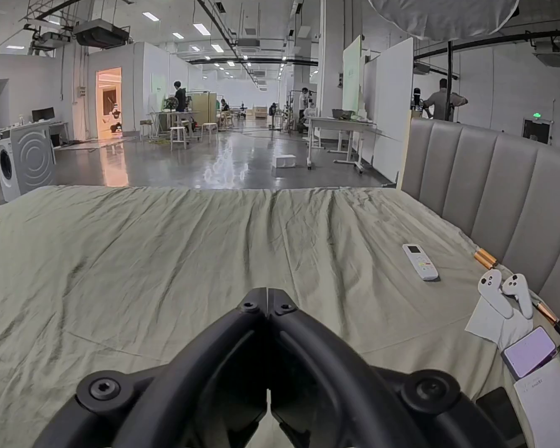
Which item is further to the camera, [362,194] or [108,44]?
[108,44]

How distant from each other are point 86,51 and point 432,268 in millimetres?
9071

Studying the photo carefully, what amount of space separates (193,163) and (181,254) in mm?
3287

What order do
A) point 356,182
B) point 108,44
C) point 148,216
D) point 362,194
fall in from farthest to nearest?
point 108,44, point 356,182, point 362,194, point 148,216

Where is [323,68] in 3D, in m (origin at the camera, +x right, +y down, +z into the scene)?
(1.098, -3.710, 4.828)

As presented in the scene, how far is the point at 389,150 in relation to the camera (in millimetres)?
2737

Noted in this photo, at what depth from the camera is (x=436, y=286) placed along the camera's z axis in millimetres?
458

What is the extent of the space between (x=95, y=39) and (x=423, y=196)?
7.813 meters

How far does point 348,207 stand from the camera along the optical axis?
0.845m

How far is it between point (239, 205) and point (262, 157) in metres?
3.184

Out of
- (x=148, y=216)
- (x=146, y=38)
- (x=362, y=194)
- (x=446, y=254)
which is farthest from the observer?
(x=146, y=38)

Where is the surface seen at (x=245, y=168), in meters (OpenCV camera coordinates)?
(-0.479, -0.774, 3.247)

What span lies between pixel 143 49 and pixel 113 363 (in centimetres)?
774.7

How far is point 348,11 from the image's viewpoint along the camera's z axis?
162.88 inches

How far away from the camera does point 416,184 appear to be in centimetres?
90.4

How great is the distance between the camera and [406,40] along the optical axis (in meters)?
1.850

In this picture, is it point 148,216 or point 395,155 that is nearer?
point 148,216

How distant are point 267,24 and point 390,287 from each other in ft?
27.884

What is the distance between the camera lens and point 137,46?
4.681m

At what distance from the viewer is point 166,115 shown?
211.58 inches

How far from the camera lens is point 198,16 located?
4849 mm

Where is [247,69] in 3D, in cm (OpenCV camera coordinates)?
(-98.7, -470.6, 617.7)

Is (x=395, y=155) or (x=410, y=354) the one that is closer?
(x=410, y=354)
